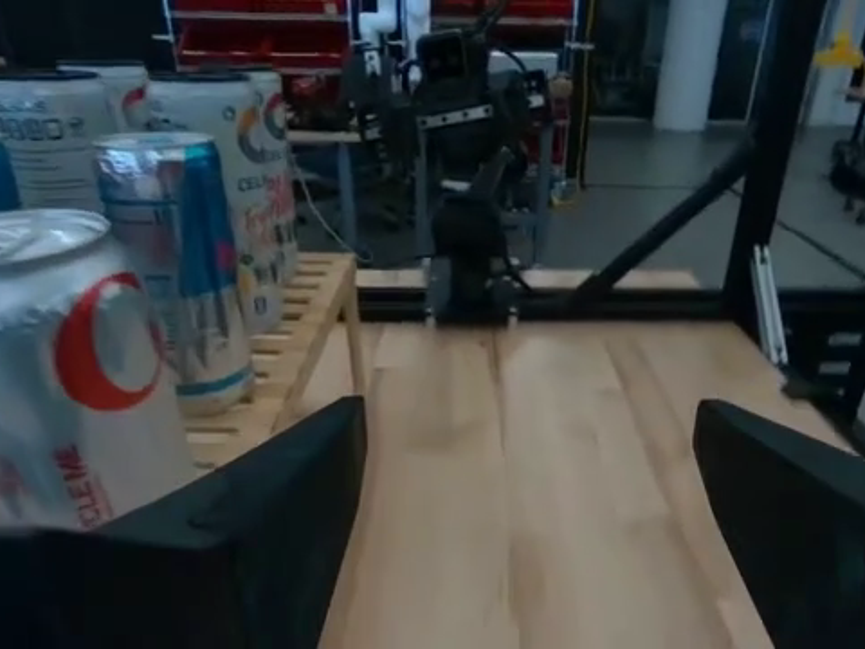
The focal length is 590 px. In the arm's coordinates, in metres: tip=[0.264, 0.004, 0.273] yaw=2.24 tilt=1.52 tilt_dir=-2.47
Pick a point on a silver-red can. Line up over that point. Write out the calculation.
Silver-red can: pixel (18, 379)
Going straight down, the gripper lands: below the picture
Gap right in the picture ≈ -0.142 m
Gap up in the picture ≈ 0.048 m
Picture right, in the arm's axes = (cos(yaw), sin(yaw)) = (cos(2.24), sin(2.24)) = (-0.620, 0.784)
Picture up, in the arm's axes = (-sin(yaw), cos(yaw)) = (-0.784, -0.620)
Move = gap right × picture right + gap up × picture up = -0.142 × (-0.620, 0.784) + 0.048 × (-0.784, -0.620) = (0.050, -0.141) m
Goal = tip + move = (0.264, 0.004) + (0.050, -0.141) = (0.314, -0.137) m
Length of the move = √(0.050² + (-0.141)²) = 0.150 m
Already lined up (within 0.02 m)? 0.150 ≥ 0.02, so no
